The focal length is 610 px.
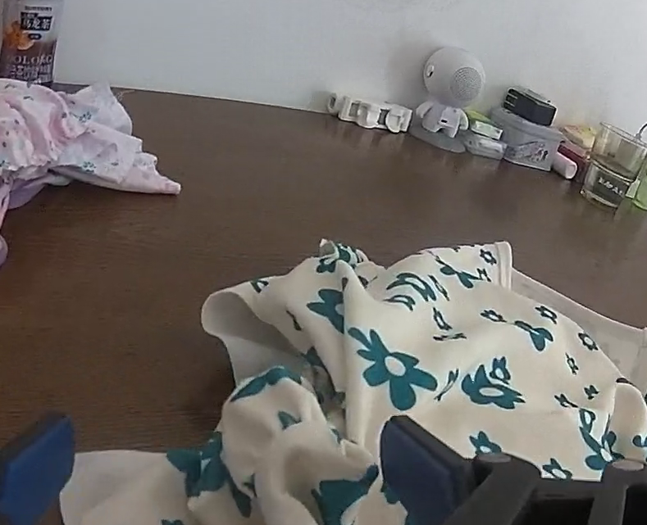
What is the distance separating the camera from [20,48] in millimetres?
542

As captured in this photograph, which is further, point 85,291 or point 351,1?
point 351,1

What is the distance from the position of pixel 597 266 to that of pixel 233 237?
393mm

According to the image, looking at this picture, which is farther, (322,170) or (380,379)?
(322,170)

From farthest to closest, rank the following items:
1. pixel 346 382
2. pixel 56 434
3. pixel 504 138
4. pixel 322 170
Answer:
1. pixel 504 138
2. pixel 322 170
3. pixel 346 382
4. pixel 56 434

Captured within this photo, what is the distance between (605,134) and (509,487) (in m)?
0.851

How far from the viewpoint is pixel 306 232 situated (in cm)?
45.5

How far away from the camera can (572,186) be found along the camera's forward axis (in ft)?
2.823

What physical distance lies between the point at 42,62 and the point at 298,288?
1.581 feet

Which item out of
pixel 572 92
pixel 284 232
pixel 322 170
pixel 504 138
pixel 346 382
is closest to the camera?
pixel 346 382

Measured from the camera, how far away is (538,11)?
2.752ft

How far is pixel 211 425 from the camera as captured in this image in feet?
0.837

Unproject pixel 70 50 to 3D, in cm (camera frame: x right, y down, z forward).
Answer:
(-28.2, -24.7, 62.5)

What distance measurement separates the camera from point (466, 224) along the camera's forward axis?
0.572 m

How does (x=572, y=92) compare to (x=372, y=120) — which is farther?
(x=572, y=92)

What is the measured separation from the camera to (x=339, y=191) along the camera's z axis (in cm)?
54.8

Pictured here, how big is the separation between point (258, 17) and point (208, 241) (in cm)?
41.3

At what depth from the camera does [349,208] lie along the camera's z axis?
1.701ft

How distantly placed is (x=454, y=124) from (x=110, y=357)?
2.143ft

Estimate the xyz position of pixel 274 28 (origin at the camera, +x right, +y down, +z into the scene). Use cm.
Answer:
(-5.4, -28.9, 71.2)

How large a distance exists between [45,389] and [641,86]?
1112mm

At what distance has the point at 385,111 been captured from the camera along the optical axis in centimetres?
78.6

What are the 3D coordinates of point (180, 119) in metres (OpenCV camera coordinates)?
(-0.146, -0.150, 0.611)
